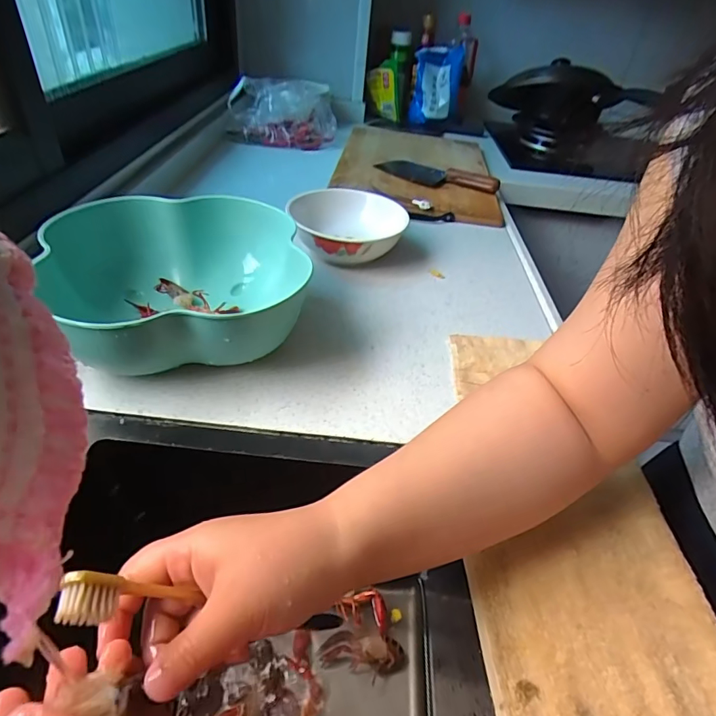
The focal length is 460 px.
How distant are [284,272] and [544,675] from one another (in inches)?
15.48

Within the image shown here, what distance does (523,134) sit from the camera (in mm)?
1221

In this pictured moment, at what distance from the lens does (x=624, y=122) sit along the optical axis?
1167 mm

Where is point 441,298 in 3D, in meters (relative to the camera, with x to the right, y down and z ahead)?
(0.106, -0.075, 0.584)

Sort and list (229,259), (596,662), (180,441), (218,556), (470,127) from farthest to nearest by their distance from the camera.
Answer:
(470,127) > (229,259) > (180,441) > (596,662) > (218,556)

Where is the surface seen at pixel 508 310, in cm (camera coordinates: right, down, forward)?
(18.9, -6.0, 57.9)

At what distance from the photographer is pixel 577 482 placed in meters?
0.298

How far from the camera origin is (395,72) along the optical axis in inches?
48.73

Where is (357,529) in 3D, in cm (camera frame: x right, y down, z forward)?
(-0.1, 8.7, 23.6)

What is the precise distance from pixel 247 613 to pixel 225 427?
0.217m

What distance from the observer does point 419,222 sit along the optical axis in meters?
0.750

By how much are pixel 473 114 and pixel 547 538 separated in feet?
4.358

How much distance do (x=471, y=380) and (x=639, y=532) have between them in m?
0.189

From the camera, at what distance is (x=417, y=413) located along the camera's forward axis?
0.429 m

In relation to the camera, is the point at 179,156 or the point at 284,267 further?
the point at 179,156

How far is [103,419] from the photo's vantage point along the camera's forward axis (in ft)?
1.298

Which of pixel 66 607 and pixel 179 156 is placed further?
pixel 179 156

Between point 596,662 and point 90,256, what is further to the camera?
point 90,256

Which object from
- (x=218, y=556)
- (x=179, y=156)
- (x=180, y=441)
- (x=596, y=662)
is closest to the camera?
(x=218, y=556)

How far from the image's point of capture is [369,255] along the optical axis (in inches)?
23.95

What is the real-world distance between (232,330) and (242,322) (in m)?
0.011

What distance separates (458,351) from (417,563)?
280mm

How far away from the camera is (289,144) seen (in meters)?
1.001
